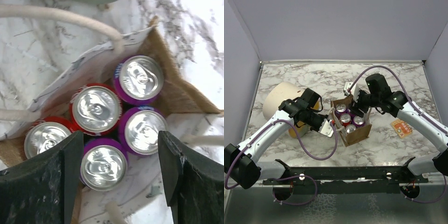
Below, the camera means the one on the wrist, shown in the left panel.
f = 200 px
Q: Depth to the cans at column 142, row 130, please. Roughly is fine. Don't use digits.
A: ten inches
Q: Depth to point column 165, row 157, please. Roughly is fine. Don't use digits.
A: five inches
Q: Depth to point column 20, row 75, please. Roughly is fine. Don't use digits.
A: thirteen inches
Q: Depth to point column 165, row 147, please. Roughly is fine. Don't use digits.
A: five inches
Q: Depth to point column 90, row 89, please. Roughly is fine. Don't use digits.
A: nine inches
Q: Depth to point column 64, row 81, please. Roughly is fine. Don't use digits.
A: eight inches
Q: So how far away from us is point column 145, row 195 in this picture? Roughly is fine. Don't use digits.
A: nine inches
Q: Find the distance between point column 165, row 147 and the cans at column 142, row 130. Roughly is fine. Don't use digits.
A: five inches
